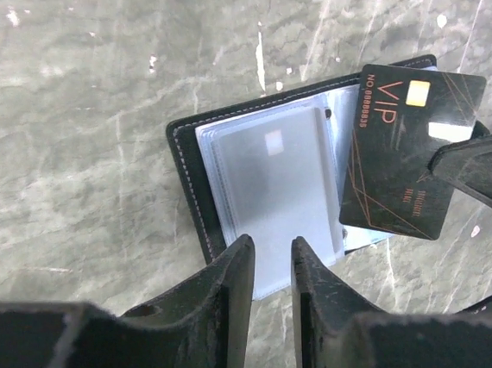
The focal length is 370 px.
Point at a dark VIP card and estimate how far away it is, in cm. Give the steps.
Pixel: (418, 103)
Edges: (399, 232), (425, 70)
Size in pixels = sqrt((425 - 399)^2 + (232 - 70)^2) = 164 px
Actual size: about 8.2 cm
Depth = focal length * actual size / size in pixels = 370 * 8.2 / 164 = 18.5 cm
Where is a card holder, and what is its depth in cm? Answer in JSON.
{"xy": [326, 96], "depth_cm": 18.9}
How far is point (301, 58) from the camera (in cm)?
18.3
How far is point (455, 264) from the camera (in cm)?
29.1
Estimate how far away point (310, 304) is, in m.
0.08
